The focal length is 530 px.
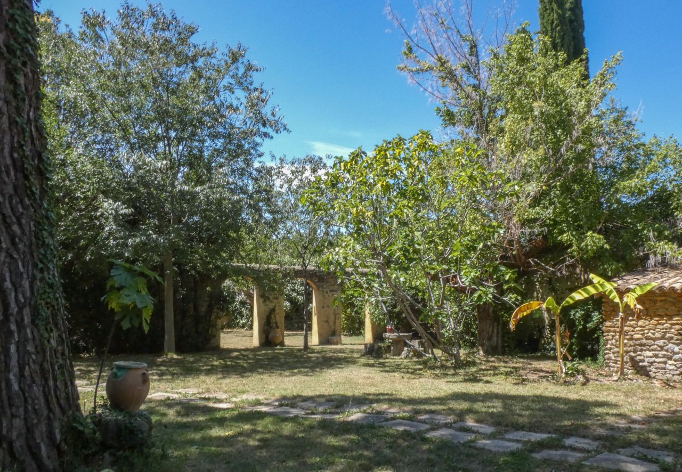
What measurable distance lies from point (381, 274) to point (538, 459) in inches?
287

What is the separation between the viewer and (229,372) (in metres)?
11.2

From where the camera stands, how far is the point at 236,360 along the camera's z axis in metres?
13.5

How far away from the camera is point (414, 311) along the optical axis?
16.9 m

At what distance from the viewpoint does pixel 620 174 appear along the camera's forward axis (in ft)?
40.0

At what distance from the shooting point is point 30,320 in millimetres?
3840

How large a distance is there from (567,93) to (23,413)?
12367 millimetres

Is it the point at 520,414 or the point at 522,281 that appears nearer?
the point at 520,414

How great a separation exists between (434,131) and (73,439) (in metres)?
12.6

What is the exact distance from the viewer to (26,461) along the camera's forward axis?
145 inches

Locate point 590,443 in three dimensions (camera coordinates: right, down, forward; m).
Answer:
(2.44, 2.03, 5.18)

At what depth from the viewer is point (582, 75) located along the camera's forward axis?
1440 centimetres

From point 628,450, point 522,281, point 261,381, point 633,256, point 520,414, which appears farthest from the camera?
point 522,281

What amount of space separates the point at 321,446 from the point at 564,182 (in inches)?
377

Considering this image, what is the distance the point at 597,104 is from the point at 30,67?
1166 cm

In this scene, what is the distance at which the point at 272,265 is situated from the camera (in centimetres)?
1733

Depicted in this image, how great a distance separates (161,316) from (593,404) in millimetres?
11942

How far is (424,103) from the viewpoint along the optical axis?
16.4 m

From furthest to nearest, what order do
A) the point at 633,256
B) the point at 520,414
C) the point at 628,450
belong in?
the point at 633,256 → the point at 520,414 → the point at 628,450

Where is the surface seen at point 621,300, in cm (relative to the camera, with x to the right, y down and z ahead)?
(542, 124, 1026)

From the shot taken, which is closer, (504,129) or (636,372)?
(636,372)

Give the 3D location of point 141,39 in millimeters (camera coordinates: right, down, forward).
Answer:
(-4781, -4729, 12800)
